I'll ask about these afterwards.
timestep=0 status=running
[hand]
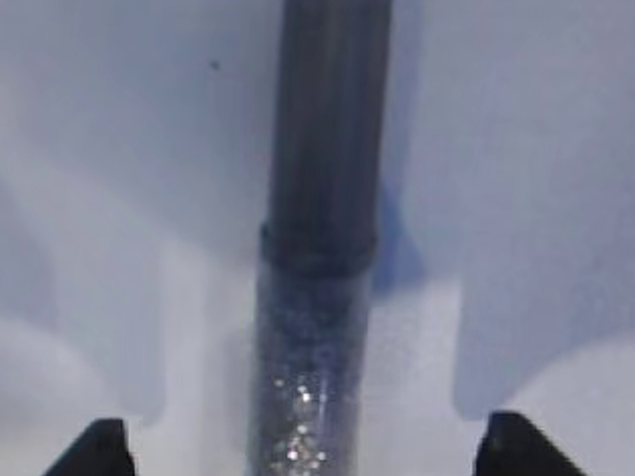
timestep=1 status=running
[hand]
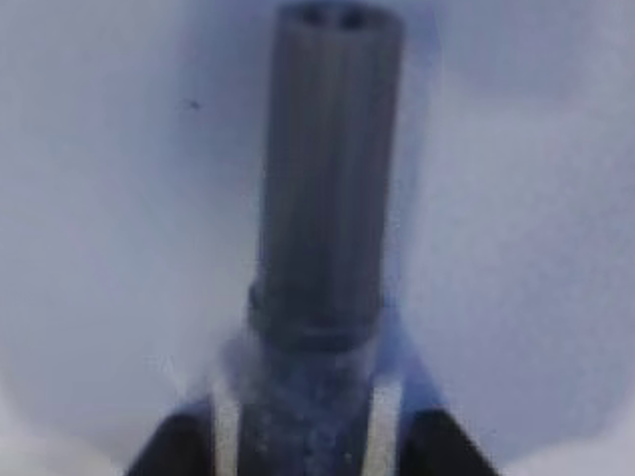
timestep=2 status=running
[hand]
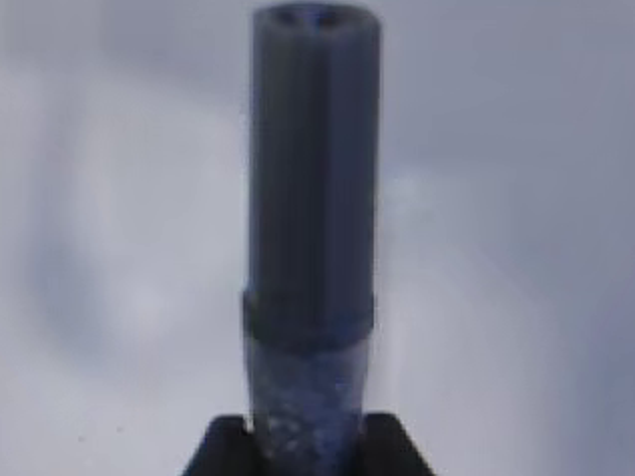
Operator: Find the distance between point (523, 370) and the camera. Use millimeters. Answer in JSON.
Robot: {"estimate_mm": 209}
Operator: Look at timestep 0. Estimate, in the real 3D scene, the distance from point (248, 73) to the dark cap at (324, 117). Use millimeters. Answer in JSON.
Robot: {"estimate_mm": 14}
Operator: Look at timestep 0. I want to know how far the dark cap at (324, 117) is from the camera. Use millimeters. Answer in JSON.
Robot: {"estimate_mm": 109}
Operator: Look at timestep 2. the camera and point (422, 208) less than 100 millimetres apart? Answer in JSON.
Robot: {"estimate": false}
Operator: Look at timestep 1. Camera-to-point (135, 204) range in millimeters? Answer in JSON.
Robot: {"estimate_mm": 108}
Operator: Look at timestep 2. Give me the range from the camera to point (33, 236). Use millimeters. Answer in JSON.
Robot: {"estimate_mm": 199}
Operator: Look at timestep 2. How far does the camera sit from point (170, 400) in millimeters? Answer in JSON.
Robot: {"estimate_mm": 209}
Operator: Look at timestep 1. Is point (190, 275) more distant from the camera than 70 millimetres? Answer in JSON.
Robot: {"estimate": true}
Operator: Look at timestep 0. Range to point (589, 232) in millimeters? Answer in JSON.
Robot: {"estimate_mm": 125}
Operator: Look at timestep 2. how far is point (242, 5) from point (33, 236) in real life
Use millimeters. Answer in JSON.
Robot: {"estimate_mm": 63}
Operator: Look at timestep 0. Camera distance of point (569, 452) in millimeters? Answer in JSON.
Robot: {"estimate_mm": 140}
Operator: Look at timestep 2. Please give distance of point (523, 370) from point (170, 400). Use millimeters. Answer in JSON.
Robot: {"estimate_mm": 75}
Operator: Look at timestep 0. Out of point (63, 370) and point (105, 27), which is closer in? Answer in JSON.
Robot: {"estimate": "point (105, 27)"}
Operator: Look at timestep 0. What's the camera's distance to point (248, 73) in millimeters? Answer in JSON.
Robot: {"estimate_mm": 118}
